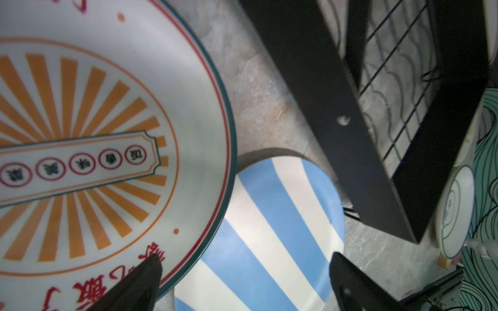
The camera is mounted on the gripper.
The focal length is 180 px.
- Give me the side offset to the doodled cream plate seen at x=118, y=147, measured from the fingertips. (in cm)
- 8.2 centimetres left
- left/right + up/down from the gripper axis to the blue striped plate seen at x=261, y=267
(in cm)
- 1.8 centimetres right, then 8.4 centimetres down
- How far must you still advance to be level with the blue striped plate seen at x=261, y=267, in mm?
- 52 millimetres
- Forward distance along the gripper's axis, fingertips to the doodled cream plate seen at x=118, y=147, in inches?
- 1.8 inches
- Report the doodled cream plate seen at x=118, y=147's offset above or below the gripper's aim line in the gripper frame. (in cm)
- 4.3 centimetres up
